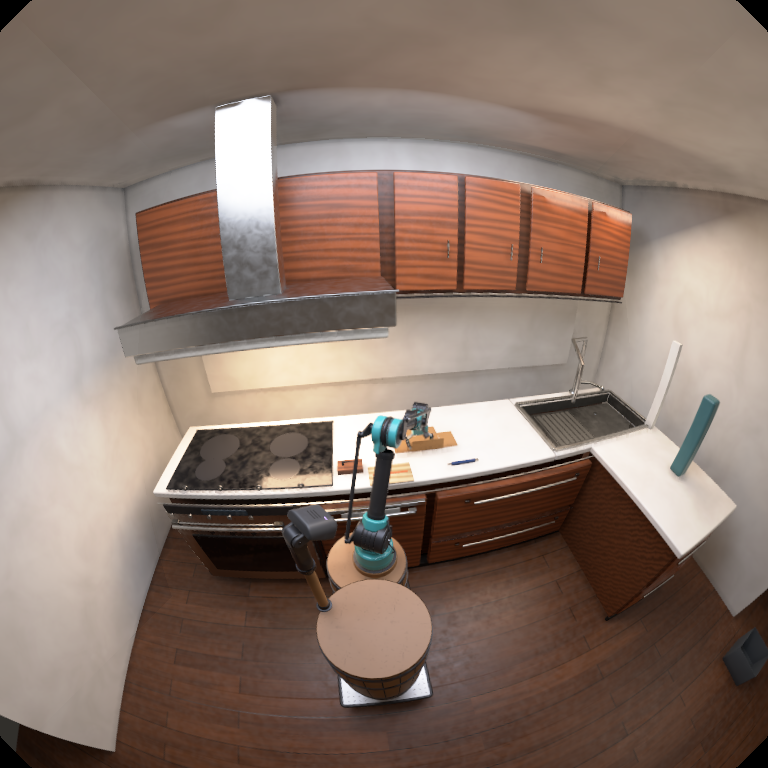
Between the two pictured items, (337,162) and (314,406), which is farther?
(314,406)

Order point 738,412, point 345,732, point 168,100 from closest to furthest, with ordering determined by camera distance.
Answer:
1. point 168,100
2. point 345,732
3. point 738,412

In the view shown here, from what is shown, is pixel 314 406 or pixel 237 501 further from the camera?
pixel 314 406

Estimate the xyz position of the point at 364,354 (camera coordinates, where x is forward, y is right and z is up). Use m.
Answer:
(2.391, -0.149, 0.225)

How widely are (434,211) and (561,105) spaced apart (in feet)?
2.971

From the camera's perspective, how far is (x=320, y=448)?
1716 millimetres

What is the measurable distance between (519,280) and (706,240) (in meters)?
1.696

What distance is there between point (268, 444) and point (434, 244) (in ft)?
4.864

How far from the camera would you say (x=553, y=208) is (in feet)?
5.045

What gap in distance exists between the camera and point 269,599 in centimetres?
166.0

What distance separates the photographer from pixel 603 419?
6.486ft

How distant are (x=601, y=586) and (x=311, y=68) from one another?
10.175 feet

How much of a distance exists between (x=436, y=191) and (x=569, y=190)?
1523 millimetres

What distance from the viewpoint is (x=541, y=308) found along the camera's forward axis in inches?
94.25

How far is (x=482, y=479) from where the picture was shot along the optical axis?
65.74 inches

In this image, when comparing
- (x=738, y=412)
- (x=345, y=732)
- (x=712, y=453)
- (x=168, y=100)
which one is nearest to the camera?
(x=168, y=100)

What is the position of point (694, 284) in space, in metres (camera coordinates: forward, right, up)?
(1.496, 2.415, 0.774)

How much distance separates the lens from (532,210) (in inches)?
60.61

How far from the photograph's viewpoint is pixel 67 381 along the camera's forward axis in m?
1.178

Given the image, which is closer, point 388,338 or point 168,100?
point 168,100

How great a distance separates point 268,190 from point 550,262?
1666 mm

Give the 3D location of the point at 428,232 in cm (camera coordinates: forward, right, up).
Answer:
(155.7, 24.1, 82.1)

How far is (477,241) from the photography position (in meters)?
1.606
